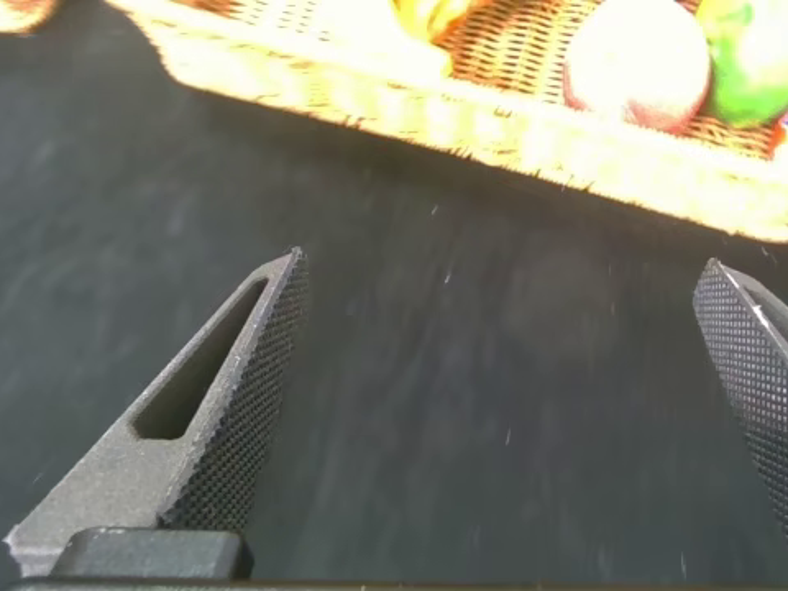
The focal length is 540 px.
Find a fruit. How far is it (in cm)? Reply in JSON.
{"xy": [636, 59], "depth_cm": 24.6}
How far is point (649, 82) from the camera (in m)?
0.247
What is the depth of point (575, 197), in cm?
30.2
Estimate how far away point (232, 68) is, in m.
0.281
